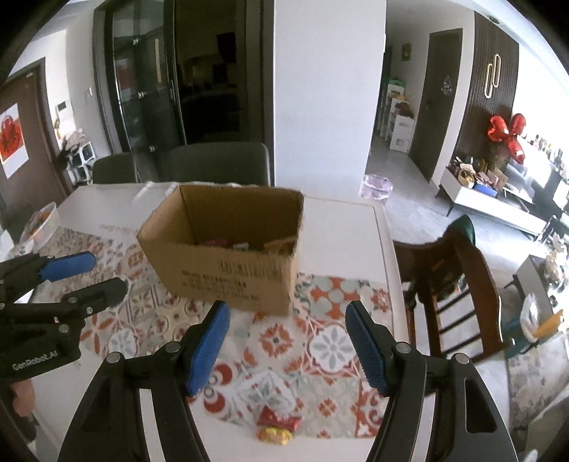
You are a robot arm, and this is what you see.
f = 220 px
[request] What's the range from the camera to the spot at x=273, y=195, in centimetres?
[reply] 35.2 centimetres.
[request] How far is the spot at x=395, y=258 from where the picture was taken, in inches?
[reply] 17.3 inches.
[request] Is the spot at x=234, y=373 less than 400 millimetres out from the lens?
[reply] Yes.
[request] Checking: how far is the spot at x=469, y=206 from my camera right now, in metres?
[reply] About 1.596 metres.
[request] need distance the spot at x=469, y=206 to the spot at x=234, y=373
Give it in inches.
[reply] ~93.2 inches
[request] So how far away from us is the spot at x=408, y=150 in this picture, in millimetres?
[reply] Somewhere near 2852 millimetres.
